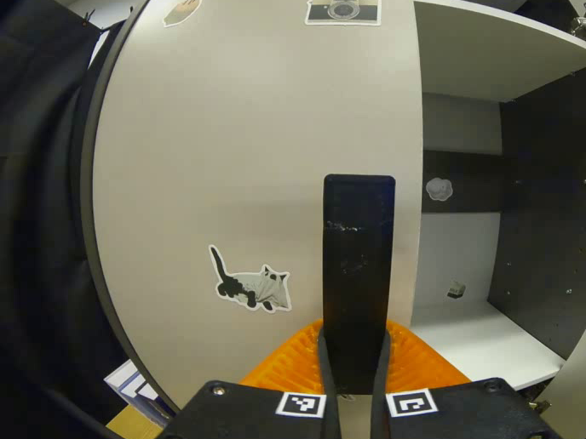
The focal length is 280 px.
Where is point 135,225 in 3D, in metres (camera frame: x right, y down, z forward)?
(-0.122, 0.009, 0.185)

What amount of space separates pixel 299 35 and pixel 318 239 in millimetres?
150

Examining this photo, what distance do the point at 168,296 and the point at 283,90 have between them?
0.608 feet

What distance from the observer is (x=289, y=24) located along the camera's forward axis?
0.140m

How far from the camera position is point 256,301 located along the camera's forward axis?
0.570 feet

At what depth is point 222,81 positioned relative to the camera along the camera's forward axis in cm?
15.5

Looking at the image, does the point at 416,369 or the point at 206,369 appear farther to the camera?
the point at 206,369

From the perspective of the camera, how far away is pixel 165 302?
0.630ft

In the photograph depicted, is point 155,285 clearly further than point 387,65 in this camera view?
Yes

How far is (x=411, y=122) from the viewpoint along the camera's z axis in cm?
13.6

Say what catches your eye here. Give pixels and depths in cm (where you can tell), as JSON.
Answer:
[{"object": "shoe cabinet", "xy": [491, 50]}, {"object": "cat sticker", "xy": [252, 287], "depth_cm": 17.2}]

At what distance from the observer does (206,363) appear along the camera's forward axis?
198mm

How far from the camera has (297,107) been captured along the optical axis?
0.148 metres

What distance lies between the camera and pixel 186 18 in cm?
15.4

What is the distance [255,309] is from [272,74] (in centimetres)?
17.2

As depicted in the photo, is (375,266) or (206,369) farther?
(206,369)

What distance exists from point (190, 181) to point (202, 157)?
0.019 metres

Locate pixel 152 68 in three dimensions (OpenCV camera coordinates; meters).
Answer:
(-0.122, -0.127, 0.165)
